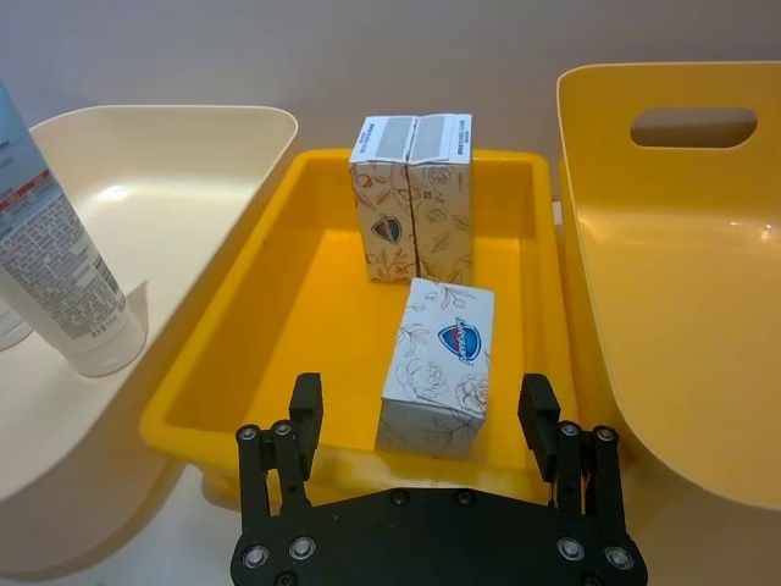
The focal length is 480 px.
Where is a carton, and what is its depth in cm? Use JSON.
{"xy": [435, 393], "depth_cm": 16.2}
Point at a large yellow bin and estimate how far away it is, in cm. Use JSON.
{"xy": [674, 228], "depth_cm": 37.1}
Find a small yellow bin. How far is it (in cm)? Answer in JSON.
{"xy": [297, 308], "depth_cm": 33.9}
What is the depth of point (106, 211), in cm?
45.2
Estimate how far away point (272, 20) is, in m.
0.356
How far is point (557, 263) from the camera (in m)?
0.254
